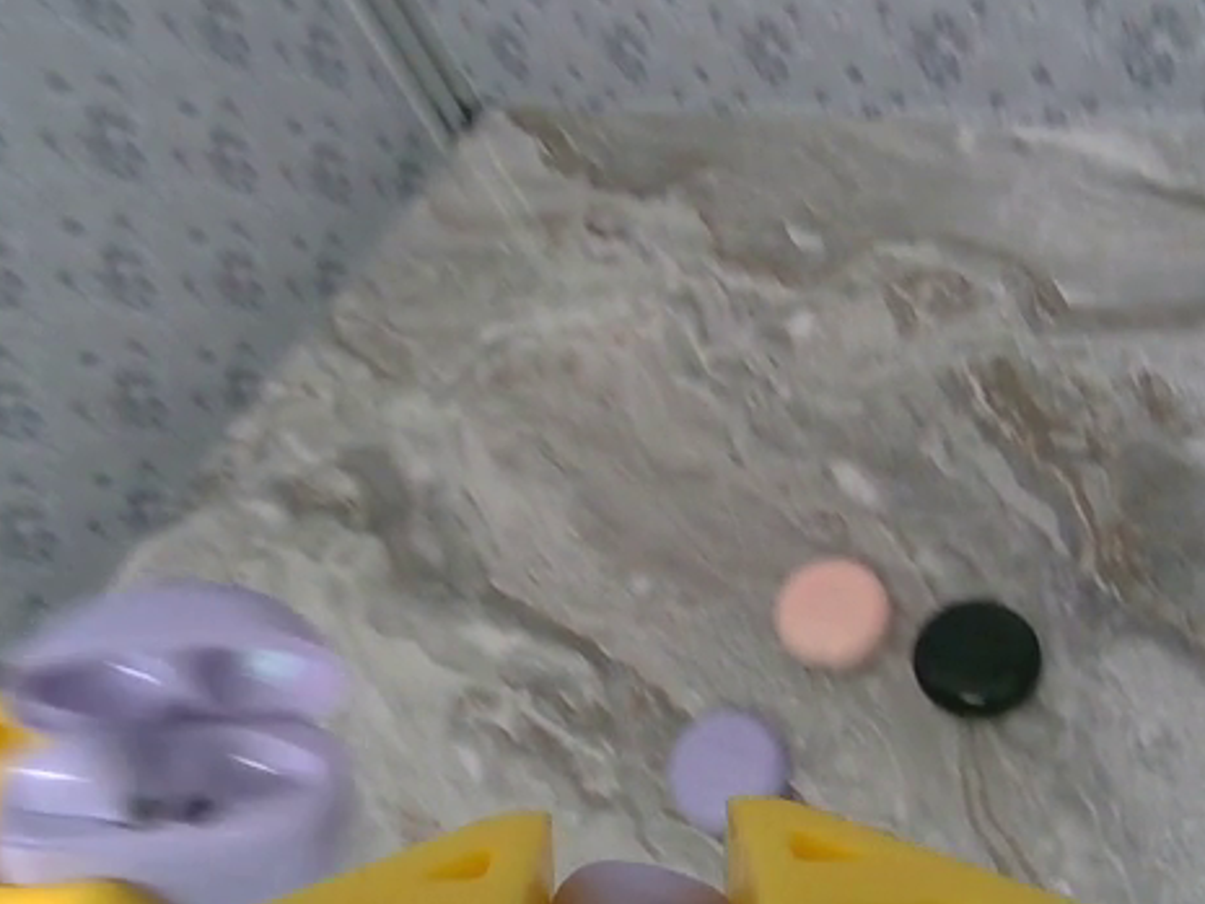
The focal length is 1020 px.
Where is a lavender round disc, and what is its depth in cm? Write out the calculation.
Pixel: (732, 755)
Edges: (675, 799), (776, 735)
Size in the image = sqrt((776 - 675)^2 + (799 - 735)^2) = 120 px
Physical size ≈ 4.8 cm
Distance from the camera = focal length * physical size / size in the image = 1020 * 4.8 / 120 = 40.8 cm
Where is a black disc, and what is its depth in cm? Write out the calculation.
Pixel: (978, 648)
Edges: (913, 659), (1040, 659)
Size in the image = 1040 - 913 = 127 px
Physical size ≈ 4.7 cm
Distance from the camera = focal length * physical size / size in the image = 1020 * 4.7 / 127 = 37.7 cm
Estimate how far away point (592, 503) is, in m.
0.538
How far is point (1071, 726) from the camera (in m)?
0.384
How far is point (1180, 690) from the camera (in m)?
0.376
